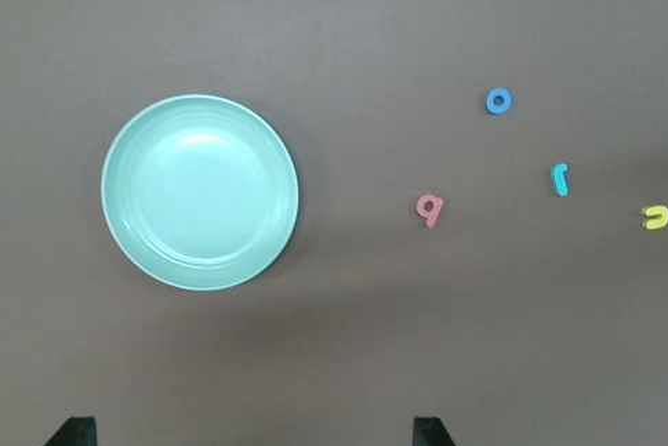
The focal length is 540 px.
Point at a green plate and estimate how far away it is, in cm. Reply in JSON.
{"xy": [199, 192], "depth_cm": 55.6}
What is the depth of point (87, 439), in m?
0.146
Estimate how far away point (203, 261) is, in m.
0.565
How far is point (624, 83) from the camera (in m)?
0.537
